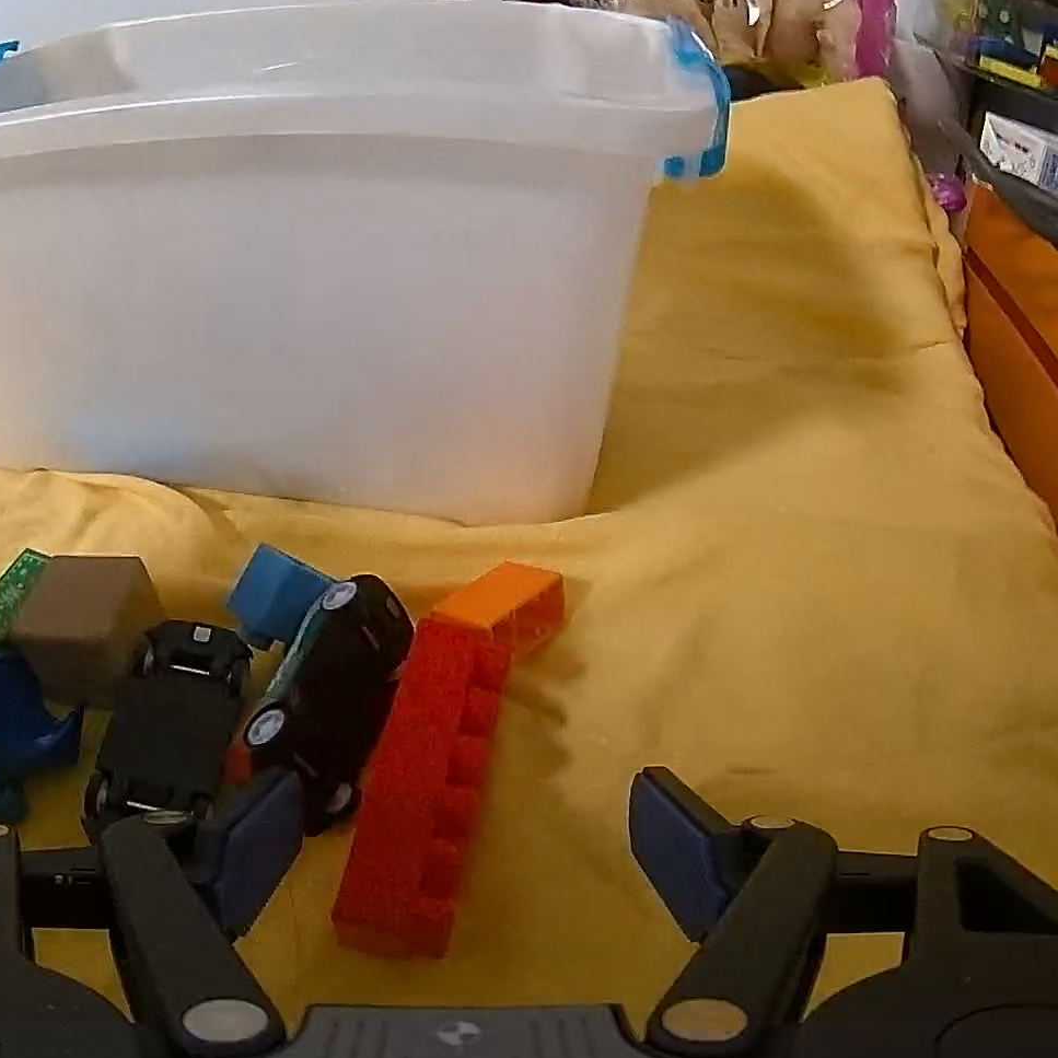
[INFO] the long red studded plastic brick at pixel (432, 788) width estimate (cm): 2.4
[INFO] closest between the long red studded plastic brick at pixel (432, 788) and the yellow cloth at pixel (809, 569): long red studded plastic brick
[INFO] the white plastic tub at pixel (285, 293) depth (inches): 7.9
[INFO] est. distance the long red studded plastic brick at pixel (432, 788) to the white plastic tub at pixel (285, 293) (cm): 13.1
